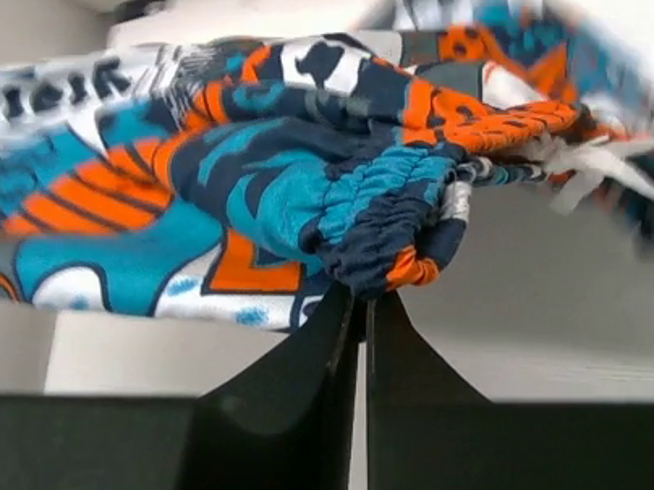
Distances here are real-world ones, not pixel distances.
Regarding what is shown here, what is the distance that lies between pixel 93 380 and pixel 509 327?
1.755ft

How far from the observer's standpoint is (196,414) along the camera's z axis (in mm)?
37

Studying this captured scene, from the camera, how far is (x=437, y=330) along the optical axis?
54.6cm

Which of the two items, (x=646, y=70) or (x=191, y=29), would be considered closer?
(x=646, y=70)

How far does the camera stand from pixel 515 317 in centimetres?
50.7

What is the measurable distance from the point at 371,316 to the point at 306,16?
25.52 inches

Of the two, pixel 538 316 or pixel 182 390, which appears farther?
pixel 182 390

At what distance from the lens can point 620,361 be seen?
0.454 meters

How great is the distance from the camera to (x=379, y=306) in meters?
0.117

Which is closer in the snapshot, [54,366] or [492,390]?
[492,390]

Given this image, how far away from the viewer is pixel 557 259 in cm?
49.3

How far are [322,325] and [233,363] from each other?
590 mm

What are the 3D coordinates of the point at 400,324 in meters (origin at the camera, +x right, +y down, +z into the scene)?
(0.013, 0.013, 0.107)

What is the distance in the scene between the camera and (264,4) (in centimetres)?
74.7

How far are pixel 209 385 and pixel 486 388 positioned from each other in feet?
1.023

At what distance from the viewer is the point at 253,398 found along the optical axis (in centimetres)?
7.8

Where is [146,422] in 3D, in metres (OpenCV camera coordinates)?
(-0.009, 0.009, 0.034)

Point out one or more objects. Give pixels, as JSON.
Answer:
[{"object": "shorts", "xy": [246, 168]}, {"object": "white drawstring", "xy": [635, 159]}]
